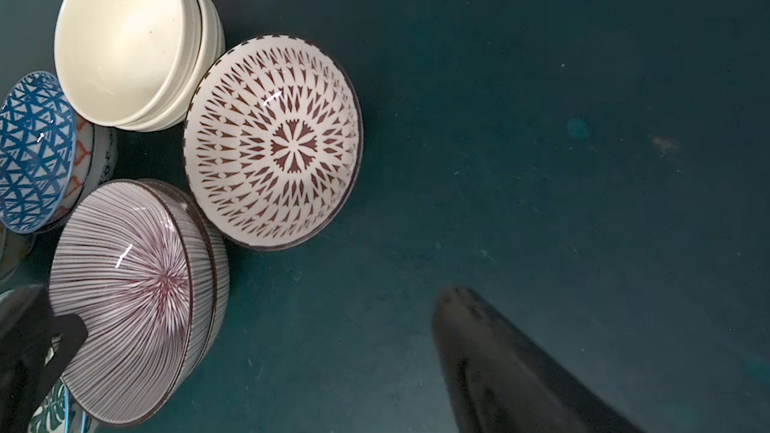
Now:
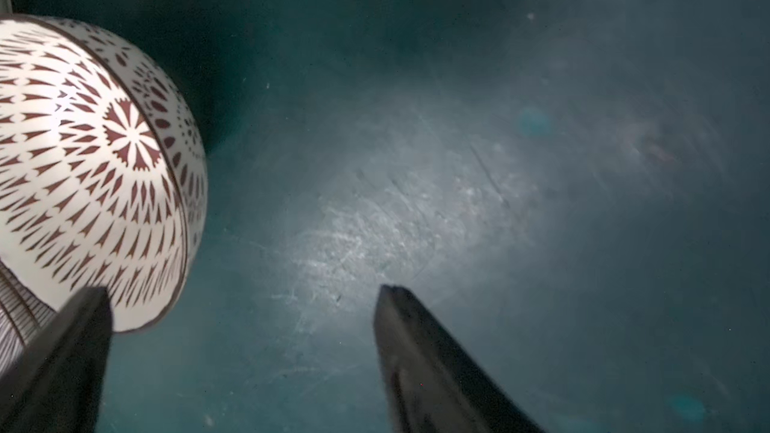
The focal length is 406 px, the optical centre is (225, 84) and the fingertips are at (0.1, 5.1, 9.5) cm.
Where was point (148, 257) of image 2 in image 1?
[296, 221]
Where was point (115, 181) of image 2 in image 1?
[272, 180]
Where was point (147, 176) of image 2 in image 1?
[298, 176]
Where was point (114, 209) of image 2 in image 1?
[269, 198]
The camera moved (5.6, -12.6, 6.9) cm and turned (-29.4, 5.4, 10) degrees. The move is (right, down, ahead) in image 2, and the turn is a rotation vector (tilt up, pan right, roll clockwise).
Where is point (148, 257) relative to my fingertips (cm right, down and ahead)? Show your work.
In image 1: (296, 221)
Lens distortion: small
With the camera's turn undone = (296, 221) rotated by (29.4, -5.4, -10) degrees = (259, -3)
Disparity in y = -3 - 257 = -260 px
Pixels from centre = -3 - 84 = -87 px
Depth = (focal length × move down - pixels from centre × move ahead) / disparity = (406 × (-12.6) - (-87) × 6.9) / (-260) = (-5115.6 - (-600.3)) / (-260) = -4515.3 / (-260) = 17.4 cm
Right of the camera ≈ -3.3 cm
Down from the camera ≈ 6.9 cm
Offset = (right, down, depth) - fingertips = (-3.3, 6.9, 17.4) - (0.1, 5.1, 9.5) = (-3.4, 1.8, 7.9) cm
Between the fingers? no
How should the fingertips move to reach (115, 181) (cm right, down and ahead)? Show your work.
In image 1: (272, 180)
Lens distortion: small
With the camera's turn undone = (272, 180) rotated by (29.4, -5.4, -10) degrees = (231, -39)
Disparity in y = -39 - 181 = -220 px
Pixels from centre = -39 - 84 = -123 px
Depth = (focal length × move down - pixels from centre × move ahead) / disparity = (406 × (-12.6) - (-123) × 6.9) / (-220) = (-5115.6 - (-848.7)) / (-220) = -4266.9 / (-220) = 19.4 cm
Right of the camera ≈ -5.3 cm
Down from the camera ≈ 4.3 cm
Offset = (right, down, depth) - fingertips = (-5.3, 4.3, 19.4) - (0.1, 5.1, 9.5) = (-5.4, -0.8, 9.9) cm
Between the fingers? no
